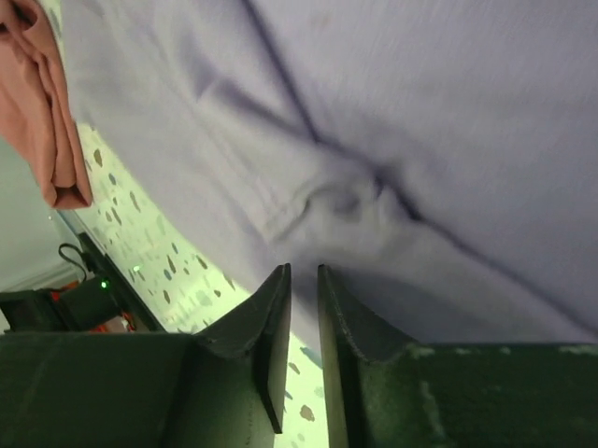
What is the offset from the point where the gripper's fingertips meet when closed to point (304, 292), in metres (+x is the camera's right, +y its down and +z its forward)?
(0.000, 0.010, 0.013)

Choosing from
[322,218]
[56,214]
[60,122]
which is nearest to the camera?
[322,218]

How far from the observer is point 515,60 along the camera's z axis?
0.077 meters

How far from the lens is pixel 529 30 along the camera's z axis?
7.3 cm

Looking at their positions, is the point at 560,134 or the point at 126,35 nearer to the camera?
the point at 560,134

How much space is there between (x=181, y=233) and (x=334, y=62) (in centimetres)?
16.0

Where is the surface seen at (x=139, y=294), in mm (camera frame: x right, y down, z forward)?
(-210, 81, 460)

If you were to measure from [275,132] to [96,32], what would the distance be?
15.2cm

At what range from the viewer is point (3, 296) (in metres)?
0.412

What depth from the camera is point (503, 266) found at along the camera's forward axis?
9.8cm

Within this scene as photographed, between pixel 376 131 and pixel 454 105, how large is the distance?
0.080 ft

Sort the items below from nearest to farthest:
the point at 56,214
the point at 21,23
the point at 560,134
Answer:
the point at 560,134 → the point at 21,23 → the point at 56,214

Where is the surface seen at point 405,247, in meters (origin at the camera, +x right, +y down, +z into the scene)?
(0.031, 0.006, 0.116)

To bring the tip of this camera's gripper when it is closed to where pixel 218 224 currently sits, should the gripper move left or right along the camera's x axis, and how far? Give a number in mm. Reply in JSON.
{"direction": "left", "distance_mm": 46}

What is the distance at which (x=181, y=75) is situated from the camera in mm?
153

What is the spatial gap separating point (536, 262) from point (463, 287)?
2.2 centimetres

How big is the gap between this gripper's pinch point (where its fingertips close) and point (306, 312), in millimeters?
27

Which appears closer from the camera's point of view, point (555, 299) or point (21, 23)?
point (555, 299)

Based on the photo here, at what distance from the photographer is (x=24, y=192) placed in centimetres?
63.2

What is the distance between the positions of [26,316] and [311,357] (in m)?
0.381

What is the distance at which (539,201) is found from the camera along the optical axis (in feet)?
0.279

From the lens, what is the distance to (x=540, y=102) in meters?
0.077

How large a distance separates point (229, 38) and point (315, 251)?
8.4 cm

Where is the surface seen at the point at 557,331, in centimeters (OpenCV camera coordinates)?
(6.5, 2.6, 9.4)

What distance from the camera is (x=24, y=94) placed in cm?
33.4

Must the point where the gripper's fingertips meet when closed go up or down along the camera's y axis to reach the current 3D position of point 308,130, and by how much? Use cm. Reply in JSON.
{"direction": "up", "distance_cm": 5.2}

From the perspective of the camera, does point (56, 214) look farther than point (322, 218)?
Yes
